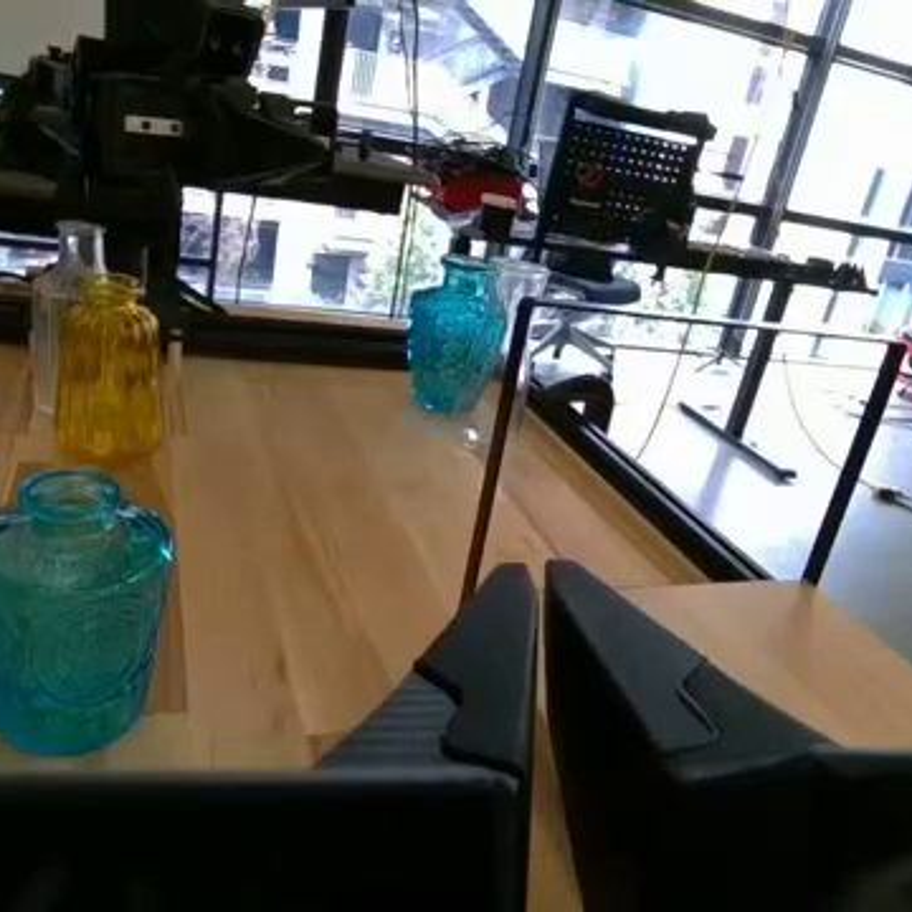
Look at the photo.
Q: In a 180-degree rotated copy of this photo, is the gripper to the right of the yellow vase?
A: No
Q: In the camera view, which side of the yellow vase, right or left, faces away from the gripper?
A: Left
